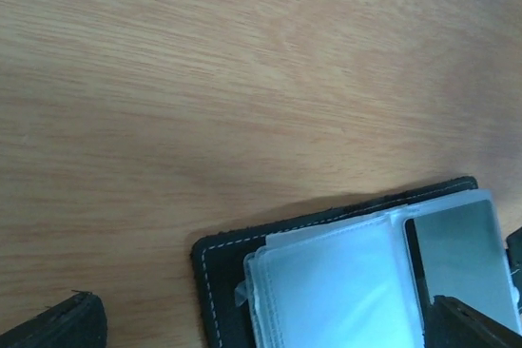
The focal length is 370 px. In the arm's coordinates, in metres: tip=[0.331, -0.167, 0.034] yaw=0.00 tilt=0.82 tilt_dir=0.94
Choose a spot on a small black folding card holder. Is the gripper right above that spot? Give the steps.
Small black folding card holder: at (218, 255)
Spot straight below the gripper: (226, 306)
Offset right in the image ≈ -0.003 m
Offset up in the image ≈ 0.015 m
Image right, in the arm's axes = (cos(yaw), sin(yaw)) = (cos(0.00), sin(0.00)) = (1.000, 0.000)
Image up, in the arm's axes = (-sin(yaw), cos(yaw)) = (0.000, 1.000)
Move = offset right × image right + offset up × image up = -0.003 × (1.000, 0.000) + 0.015 × (0.000, 1.000) = (-0.003, 0.015) m
Target = tip + move = (0.331, -0.167) + (-0.003, 0.015) = (0.328, -0.152) m
Length of the move = √((-0.003)² + 0.015²) = 0.015 m
Lined up (within 0.02 m)? 0.015 < 0.02, so yes
